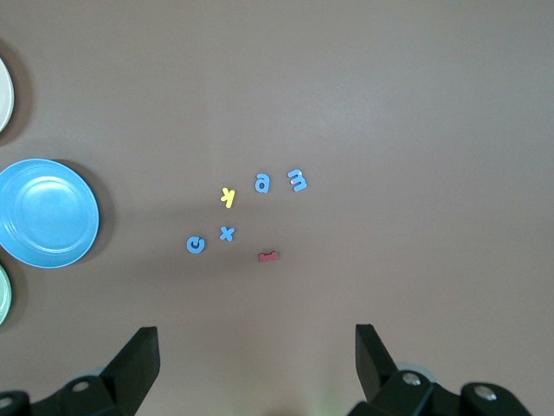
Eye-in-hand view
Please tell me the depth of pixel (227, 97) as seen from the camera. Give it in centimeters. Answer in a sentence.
The depth of pixel (227, 97) is 57.8 centimeters.
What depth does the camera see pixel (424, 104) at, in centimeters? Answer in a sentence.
The depth of pixel (424, 104) is 57.7 centimeters.
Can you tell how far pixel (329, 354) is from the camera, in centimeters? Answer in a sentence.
Looking through the camera, pixel (329, 354) is about 66.0 centimeters away.
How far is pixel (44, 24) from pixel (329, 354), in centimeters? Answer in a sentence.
Between pixel (44, 24) and pixel (329, 354), the distance is 78.3 centimeters.
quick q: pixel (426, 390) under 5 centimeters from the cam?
No.
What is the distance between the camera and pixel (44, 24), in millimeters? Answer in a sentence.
The z-distance from the camera to pixel (44, 24) is 560 millimeters.
